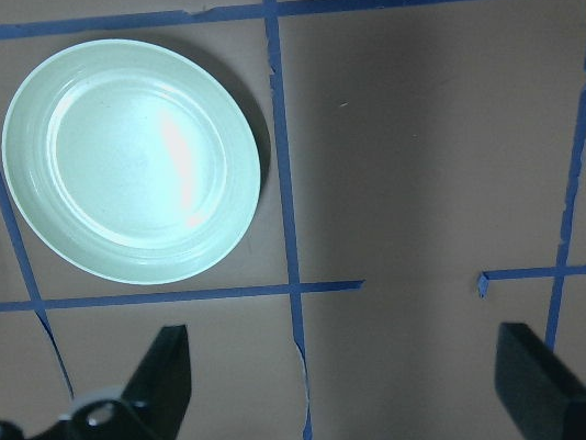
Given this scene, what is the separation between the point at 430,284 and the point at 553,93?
18.8 cm

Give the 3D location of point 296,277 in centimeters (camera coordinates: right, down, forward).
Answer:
(0.4, 5.1, 46.1)

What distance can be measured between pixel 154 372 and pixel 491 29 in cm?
35.5

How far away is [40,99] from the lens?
1.262 feet

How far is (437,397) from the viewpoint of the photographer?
1.687 feet

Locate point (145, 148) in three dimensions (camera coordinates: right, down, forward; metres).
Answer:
(-0.117, -0.057, 0.409)

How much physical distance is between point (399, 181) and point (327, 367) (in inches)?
7.87

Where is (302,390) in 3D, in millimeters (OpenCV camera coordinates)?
(9, 169, 514)

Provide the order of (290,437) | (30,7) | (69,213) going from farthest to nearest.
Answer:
(290,437)
(69,213)
(30,7)

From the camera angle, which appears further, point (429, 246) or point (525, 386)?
point (429, 246)

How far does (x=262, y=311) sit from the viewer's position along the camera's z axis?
47.6 centimetres

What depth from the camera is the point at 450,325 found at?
18.82 inches

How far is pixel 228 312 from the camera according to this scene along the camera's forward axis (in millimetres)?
477

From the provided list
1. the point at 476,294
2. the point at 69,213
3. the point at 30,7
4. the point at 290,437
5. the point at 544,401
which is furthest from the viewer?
the point at 290,437

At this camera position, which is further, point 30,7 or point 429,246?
point 429,246

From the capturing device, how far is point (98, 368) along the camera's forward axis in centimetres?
50.8

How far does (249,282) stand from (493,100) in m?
0.255

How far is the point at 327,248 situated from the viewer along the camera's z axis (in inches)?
17.62

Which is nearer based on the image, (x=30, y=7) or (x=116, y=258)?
(x=30, y=7)

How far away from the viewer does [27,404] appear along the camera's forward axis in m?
0.530

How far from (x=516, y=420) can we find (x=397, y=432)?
44.2 cm

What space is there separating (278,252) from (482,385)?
0.816 ft

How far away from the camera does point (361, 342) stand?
48.9 cm
